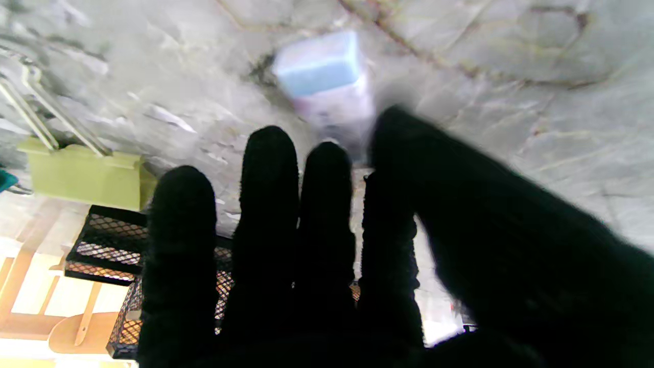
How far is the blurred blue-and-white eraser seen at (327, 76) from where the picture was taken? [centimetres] 7.5 centimetres
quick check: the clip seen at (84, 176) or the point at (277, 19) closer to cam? The point at (277, 19)
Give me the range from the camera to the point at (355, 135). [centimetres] 10.3 centimetres
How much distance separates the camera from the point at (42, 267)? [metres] 0.392 metres
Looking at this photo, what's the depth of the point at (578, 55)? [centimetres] 7.0 centimetres
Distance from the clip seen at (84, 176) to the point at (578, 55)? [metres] 0.187 metres
